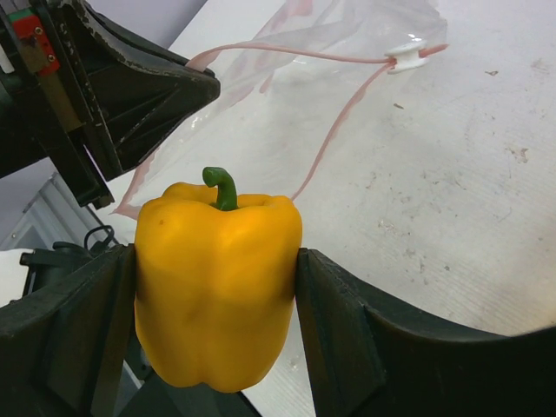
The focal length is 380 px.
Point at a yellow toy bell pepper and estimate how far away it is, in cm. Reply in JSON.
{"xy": [219, 278], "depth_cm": 12.8}
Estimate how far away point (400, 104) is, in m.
0.418
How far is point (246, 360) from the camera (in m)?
0.141
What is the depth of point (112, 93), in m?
0.168
